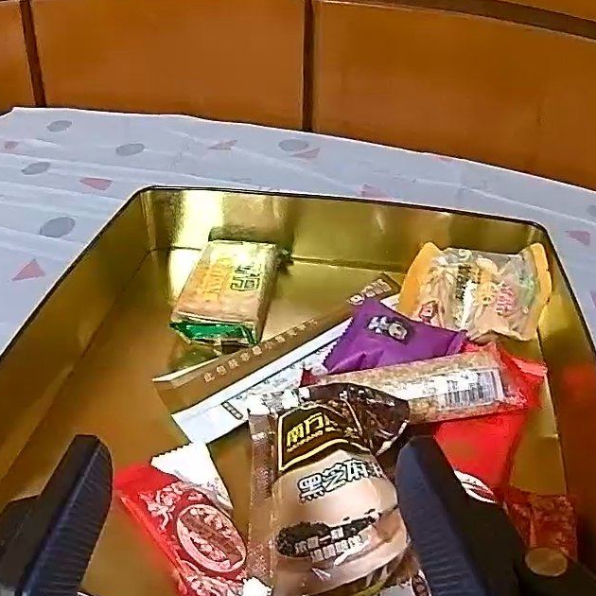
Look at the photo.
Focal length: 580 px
The green-yellow biscuit pack @ (224, 292) is the target. Which way does the purple packet @ (390, 340) have to move in the image to reach it, right or left?
[1] left
[2] right
1
Which way, closer to the camera or farther from it, must the green-yellow biscuit pack @ (224, 292) be carried to arrive at the red packet @ (191, 534)?
[1] closer
[2] farther
1
Which horizontal direction in the frame leads the purple packet @ (390, 340) to the gold-lined tin tray @ (40, 349)?
[1] right
[2] left
2
For the grain bar @ (437, 392) to end up at the green-yellow biscuit pack @ (224, 292), does it shift right or left?
[1] left
[2] right
1
which way does the green-yellow biscuit pack @ (224, 292) need to move to get to the brown sesame packet @ (333, 510)? left or right?
[1] left
[2] right
2
From the camera's view, to reach the red packet @ (191, 534), which way must the purple packet @ (390, 340) travel horizontally?
[1] right
[2] left
2
Quick one: the green-yellow biscuit pack @ (224, 292) wider than 0.9 inches?
[1] No
[2] Yes
2
